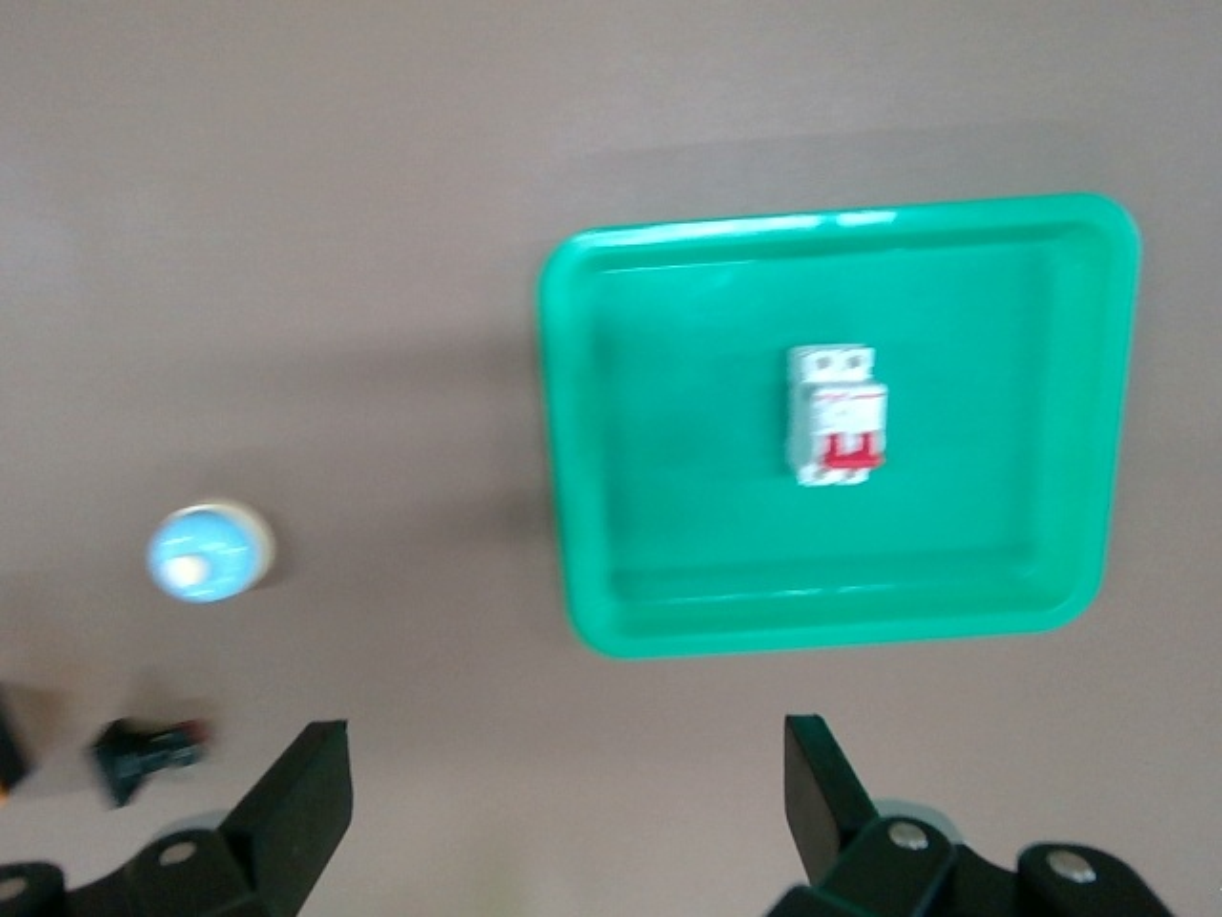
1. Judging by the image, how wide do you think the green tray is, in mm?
338
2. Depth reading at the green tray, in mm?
487
